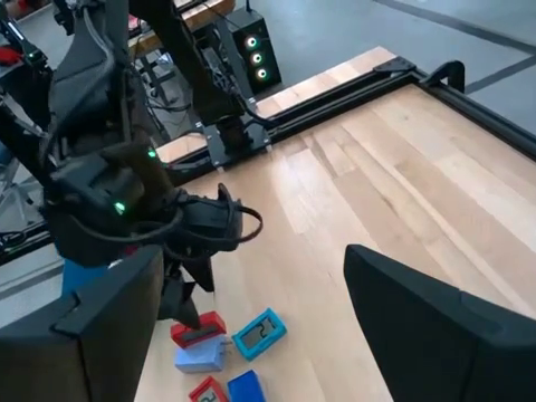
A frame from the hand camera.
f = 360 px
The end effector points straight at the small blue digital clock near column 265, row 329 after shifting 4.0 cm to the right and 26.2 cm down.
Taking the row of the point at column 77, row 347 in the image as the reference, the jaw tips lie above it.
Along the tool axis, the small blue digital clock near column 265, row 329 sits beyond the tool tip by 27.6 cm.
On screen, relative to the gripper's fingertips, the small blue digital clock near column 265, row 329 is lower.
